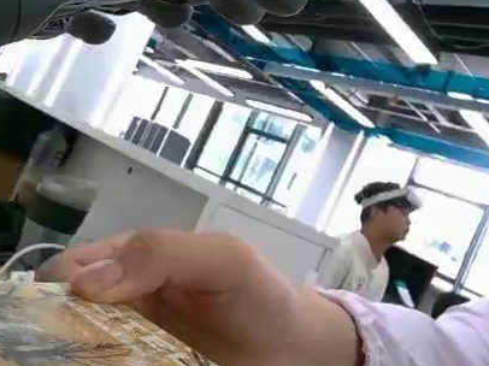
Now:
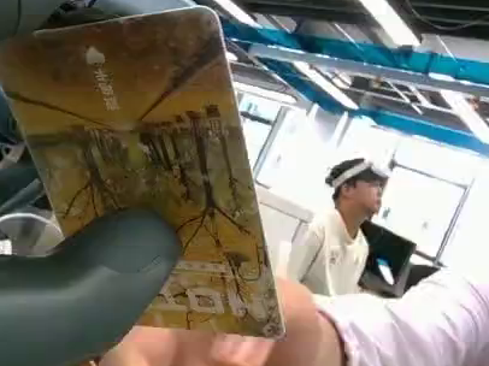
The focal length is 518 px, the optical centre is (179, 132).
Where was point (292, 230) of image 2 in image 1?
[317, 258]
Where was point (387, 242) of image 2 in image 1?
[408, 265]
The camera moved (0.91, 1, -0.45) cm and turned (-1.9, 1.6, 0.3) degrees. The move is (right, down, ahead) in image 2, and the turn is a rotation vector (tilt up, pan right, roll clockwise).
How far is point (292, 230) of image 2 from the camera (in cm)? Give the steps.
In image 1: (317, 258)
Lens distortion: small
Corrected for the turn = (317, 258) rotated by (1.9, -1.6, -0.3) degrees = (301, 238)
Disparity in x = 301 − 292 = 9 px, too small to triangulate
Estimated depth ≈ 63.7 cm
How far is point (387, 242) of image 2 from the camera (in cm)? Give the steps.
In image 1: (408, 265)
Lens distortion: small
Corrected for the turn = (408, 265) rotated by (1.9, -1.6, -0.3) degrees = (390, 244)
Disparity in x = 390 − 387 = 3 px, too small to triangulate
Estimated depth ≈ 286.8 cm
